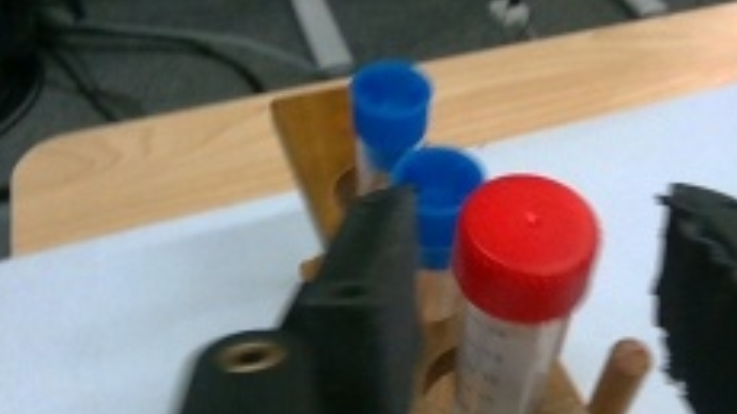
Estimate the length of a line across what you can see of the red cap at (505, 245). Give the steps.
Physical size ~ 1.7 cm
Endpoints: (455, 237), (591, 259)
Apparent size = sqrt((591 - 455)**2 + (259 - 237)**2) = 138 px
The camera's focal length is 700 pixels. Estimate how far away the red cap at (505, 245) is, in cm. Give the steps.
Depth = focal length * physical size / apparent size = 700 * 1.7 / 138 = 8.6 cm
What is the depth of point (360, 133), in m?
0.14
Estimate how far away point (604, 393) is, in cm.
16.1
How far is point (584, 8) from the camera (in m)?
1.59
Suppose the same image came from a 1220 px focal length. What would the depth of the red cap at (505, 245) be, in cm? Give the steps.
Depth = focal length * physical size / apparent size = 1220 * 1.7 / 138 = 15.0 cm
